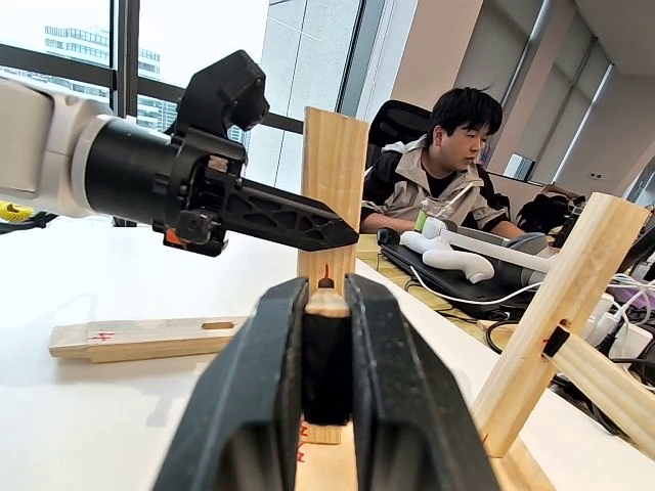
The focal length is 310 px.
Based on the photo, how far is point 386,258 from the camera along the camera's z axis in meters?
0.707

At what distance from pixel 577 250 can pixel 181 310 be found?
366 millimetres

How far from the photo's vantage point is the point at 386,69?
5.210 ft

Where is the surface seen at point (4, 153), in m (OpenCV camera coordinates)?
(-0.147, -0.051, 0.139)

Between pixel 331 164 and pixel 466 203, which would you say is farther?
pixel 466 203

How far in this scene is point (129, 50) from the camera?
108.8 cm

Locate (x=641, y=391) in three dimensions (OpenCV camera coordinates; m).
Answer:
(0.165, 0.066, 0.160)

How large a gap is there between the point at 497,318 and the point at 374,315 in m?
0.549

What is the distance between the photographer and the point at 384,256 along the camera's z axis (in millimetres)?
715

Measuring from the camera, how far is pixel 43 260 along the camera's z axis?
375 millimetres

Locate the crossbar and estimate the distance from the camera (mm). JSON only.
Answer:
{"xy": [328, 304], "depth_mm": 85}

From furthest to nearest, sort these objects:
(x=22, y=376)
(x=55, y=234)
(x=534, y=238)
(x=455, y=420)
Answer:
(x=534, y=238) > (x=55, y=234) > (x=22, y=376) > (x=455, y=420)

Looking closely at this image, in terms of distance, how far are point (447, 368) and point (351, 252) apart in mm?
133

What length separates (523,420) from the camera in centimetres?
23.8

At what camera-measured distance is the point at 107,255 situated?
420mm

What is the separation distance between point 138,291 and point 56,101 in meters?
0.267

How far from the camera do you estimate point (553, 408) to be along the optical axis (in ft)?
1.165

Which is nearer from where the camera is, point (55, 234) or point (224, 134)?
point (224, 134)
